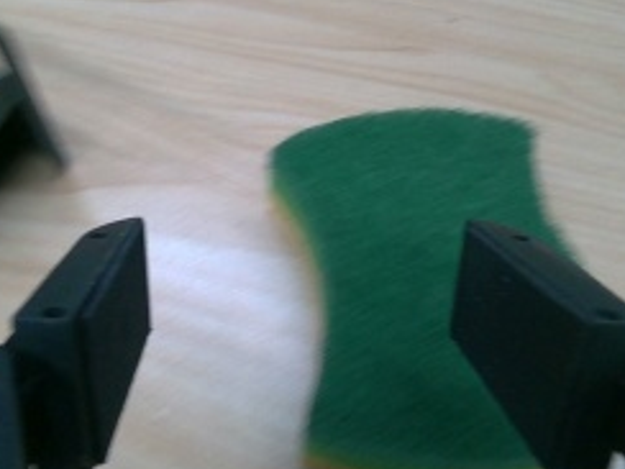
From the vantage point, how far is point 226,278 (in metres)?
0.165

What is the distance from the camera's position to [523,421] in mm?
81

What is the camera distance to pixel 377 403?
120 mm

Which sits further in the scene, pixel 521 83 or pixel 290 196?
pixel 521 83

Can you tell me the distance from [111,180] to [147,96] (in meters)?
0.044

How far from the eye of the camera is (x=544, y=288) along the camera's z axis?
3.10 inches

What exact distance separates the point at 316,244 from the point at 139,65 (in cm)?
12.8

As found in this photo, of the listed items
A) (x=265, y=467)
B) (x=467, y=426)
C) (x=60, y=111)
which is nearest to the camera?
(x=467, y=426)

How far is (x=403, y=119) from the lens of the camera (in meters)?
0.164

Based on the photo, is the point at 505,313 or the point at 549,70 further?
the point at 549,70

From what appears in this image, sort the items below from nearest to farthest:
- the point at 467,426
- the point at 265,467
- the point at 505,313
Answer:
the point at 505,313, the point at 467,426, the point at 265,467

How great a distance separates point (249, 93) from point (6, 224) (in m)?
0.099

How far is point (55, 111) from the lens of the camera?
0.675 ft

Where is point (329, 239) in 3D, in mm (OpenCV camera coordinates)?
(4, 1, 142)

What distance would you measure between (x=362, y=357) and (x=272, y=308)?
0.042 meters

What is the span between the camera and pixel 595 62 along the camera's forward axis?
0.224 m

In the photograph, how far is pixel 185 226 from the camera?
175mm

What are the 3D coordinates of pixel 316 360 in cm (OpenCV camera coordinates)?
(0.1, 3.4, 15.1)

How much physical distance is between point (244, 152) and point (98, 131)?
0.056 meters

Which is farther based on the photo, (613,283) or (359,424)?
(613,283)

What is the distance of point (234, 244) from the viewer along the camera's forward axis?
0.172 meters

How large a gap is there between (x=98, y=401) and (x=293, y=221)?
8.8 cm

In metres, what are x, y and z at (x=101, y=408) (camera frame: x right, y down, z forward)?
(-0.028, 0.023, 0.071)
